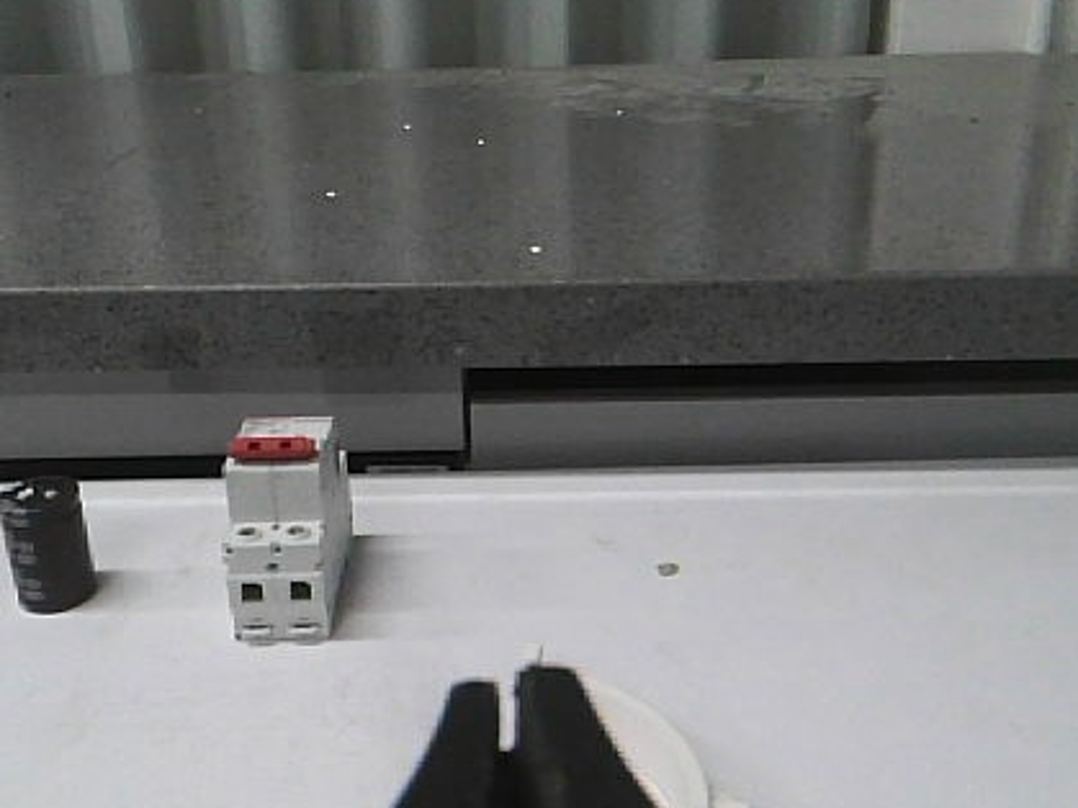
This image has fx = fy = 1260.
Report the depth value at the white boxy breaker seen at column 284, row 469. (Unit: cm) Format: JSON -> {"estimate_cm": 45.9}
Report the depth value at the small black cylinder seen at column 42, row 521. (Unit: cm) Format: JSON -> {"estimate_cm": 48.2}
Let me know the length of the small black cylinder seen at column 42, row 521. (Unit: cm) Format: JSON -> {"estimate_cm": 5.3}
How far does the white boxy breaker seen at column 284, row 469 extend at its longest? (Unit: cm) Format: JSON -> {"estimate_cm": 8.3}
